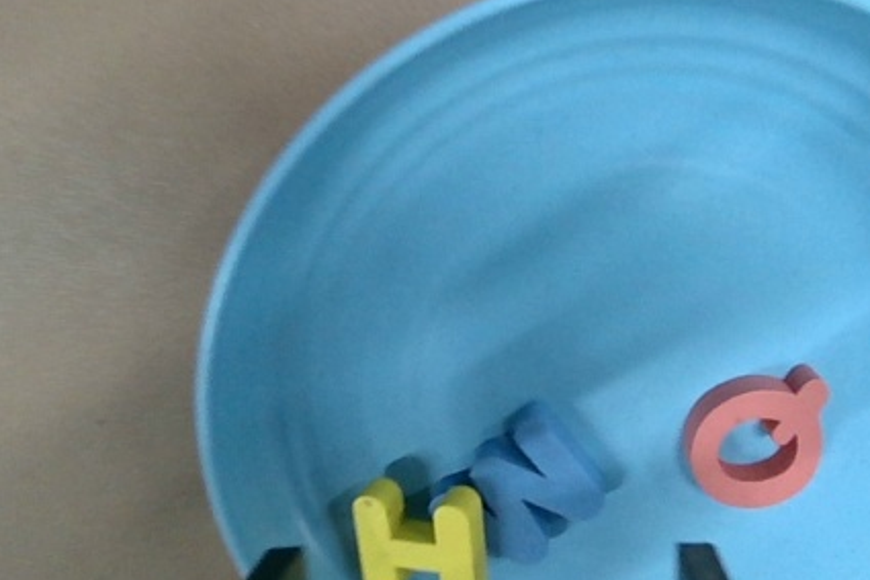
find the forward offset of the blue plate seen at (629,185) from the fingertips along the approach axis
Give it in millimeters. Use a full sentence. The gripper's remaining advance to be level with the blue plate seen at (629,185) is 17 millimeters.
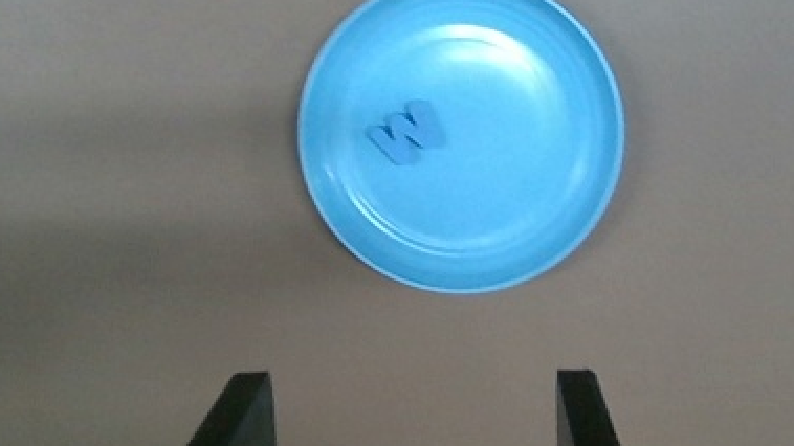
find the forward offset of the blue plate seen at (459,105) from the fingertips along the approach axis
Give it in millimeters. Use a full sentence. The gripper's remaining advance to be level with the blue plate seen at (459,105) is 354 millimeters.
